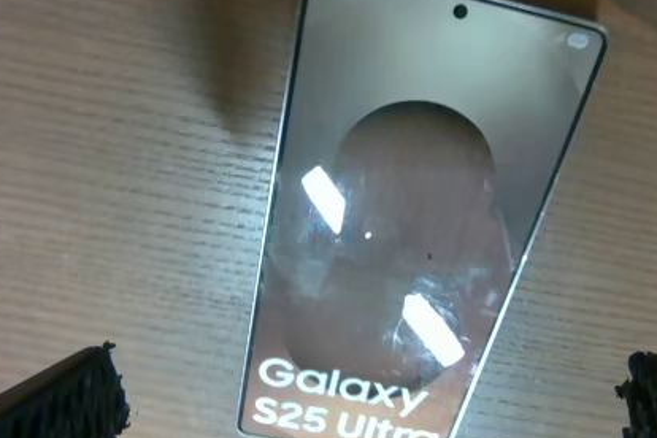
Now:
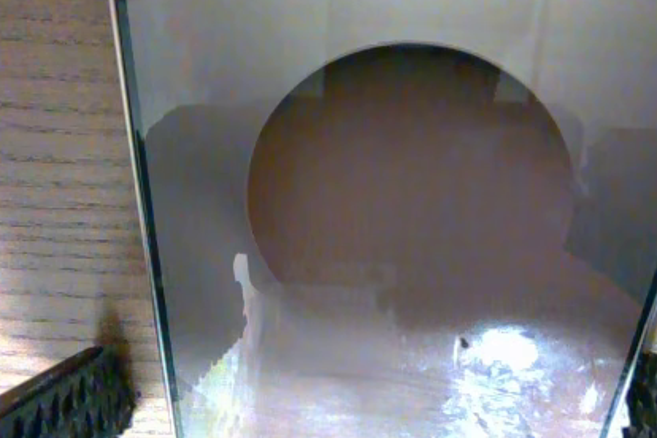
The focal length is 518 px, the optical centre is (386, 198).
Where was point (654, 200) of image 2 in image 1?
[537, 194]
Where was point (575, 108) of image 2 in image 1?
[502, 142]
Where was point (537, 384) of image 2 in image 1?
[465, 290]
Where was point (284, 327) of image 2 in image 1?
[333, 238]
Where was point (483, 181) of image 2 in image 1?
[452, 172]
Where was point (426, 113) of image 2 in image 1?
[429, 134]
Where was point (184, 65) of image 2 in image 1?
[314, 92]
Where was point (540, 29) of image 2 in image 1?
[490, 102]
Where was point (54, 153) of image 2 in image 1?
[227, 124]
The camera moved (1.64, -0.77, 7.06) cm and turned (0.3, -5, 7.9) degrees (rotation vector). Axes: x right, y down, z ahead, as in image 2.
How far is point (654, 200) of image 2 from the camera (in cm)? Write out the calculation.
Same point in image 1: (537, 194)
Lens distortion: small
Corrected for the turn = (537, 194) rotated by (-0.3, 5, -7.9) degrees = (585, 172)
Disparity in x = 585 - 654 = -69 px
Pixels from centre = 585 - 386 = 199 px
Depth = (focal length * move right - pixels from centre * move ahead) / disparity = (518 * 1.64 - 199 * 7.06) / (-69) = (849.52 - 1404.94) / (-69) = -555.42 / (-69) = 8.0 cm
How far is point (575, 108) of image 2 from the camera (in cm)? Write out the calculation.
Same point in image 1: (502, 142)
Lens distortion: small
Corrected for the turn = (502, 142) rotated by (-0.3, 5, -7.9) degrees = (541, 125)
Disparity in x = 541 - 575 = -34 px
Pixels from centre = 541 - 386 = 155 px
Depth = (focal length * move right - pixels from centre * move ahead) / disparity = (518 * 1.64 - 155 * 7.06) / (-34) = (849.52 - 1094.3) / (-34) = -244.78 / (-34) = 7.2 cm
